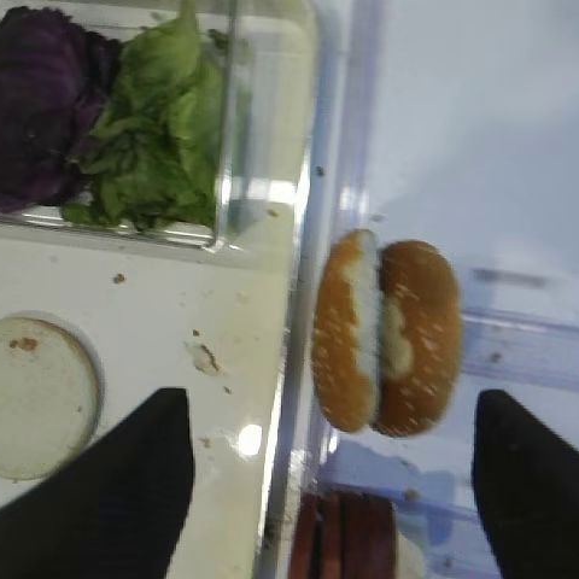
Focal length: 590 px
<question>Relative to my gripper, is the tray at (259, 437) on the left or the right?</question>
<answer>left</answer>
<question>Quick one: in the hand's frame, is the tray at (259, 437) up or down from the tool line, and how far? Answer in m. Use signs: + is down.</question>
<answer>0.138</answer>
<question>After a 0.4 metres push forward along its pointing axis, is the end effector still shy of the tray at (259, 437)? Yes or no?</question>
<answer>no</answer>
